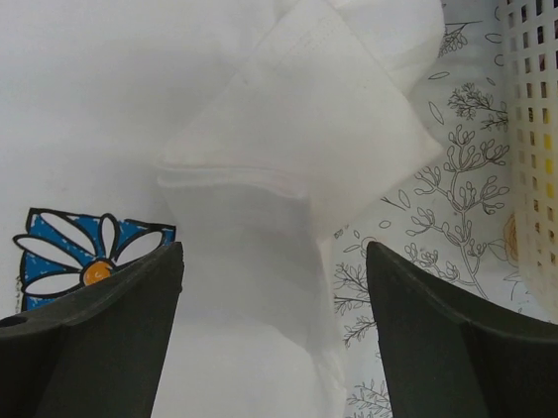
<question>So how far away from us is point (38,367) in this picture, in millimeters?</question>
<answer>61 mm</answer>
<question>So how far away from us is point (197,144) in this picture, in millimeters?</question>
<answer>194 mm</answer>
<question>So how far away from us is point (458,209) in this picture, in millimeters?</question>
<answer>214 mm</answer>
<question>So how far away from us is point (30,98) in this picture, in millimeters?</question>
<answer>183 mm</answer>
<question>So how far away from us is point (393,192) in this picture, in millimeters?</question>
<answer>208 mm</answer>
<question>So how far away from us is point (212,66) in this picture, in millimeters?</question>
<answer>186 mm</answer>
